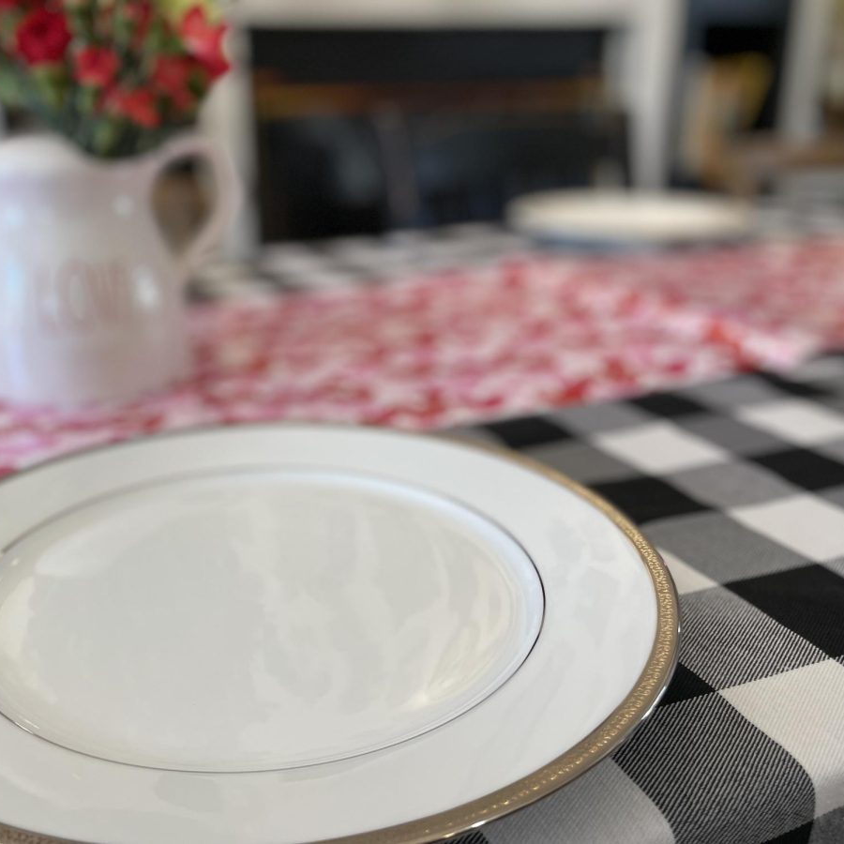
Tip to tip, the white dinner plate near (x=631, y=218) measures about 23 cm.
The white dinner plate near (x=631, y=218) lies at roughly 115 cm from the camera.
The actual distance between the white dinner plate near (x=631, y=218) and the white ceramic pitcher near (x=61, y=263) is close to 65 cm.
